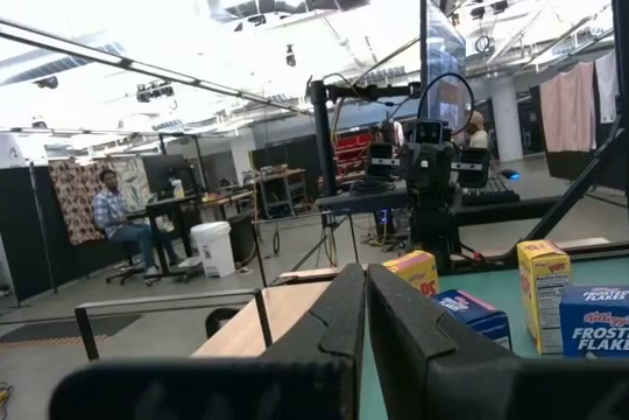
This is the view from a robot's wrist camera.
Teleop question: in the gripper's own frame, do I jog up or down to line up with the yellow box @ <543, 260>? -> Down.
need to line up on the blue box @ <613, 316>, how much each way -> Right by 22.8 centimetres, down by 13.4 centimetres.
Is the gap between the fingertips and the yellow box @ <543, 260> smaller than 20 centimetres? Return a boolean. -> False
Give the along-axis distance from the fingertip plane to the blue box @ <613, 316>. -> 17.1 centimetres.
